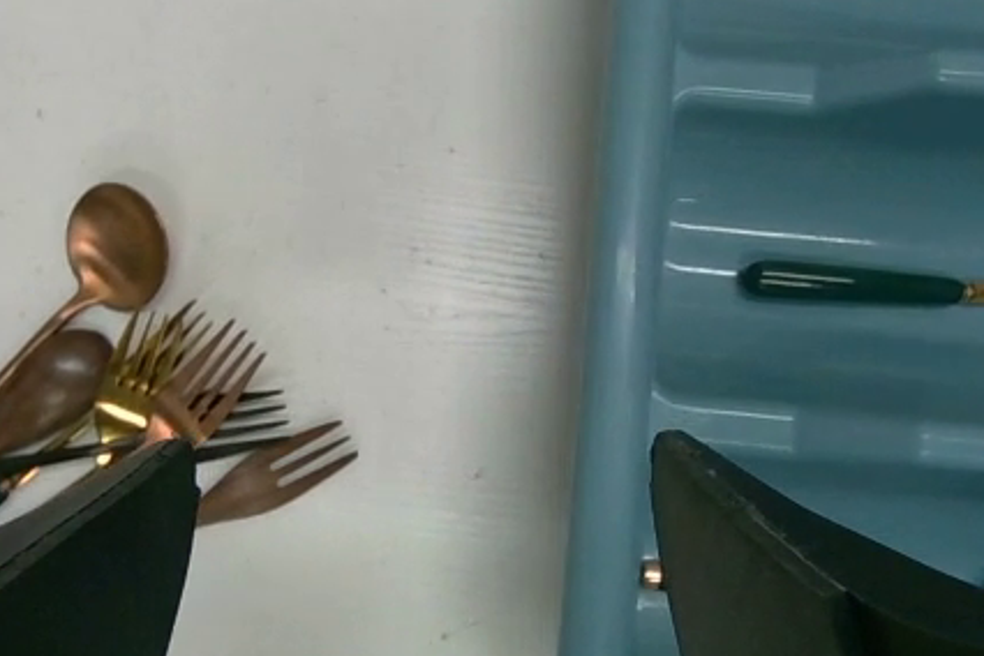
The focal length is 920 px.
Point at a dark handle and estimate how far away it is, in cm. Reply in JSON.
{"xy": [811, 282], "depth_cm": 34.9}
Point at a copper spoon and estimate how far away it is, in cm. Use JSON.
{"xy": [114, 232], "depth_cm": 35.0}
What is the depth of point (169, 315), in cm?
36.8
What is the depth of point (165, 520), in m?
0.133
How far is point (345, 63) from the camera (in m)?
0.375
